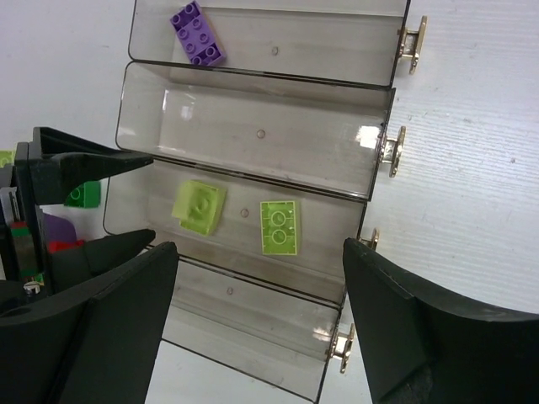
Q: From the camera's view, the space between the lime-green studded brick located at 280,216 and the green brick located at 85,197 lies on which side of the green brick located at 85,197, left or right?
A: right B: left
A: A
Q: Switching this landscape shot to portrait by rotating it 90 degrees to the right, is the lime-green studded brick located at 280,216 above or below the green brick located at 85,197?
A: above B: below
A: B
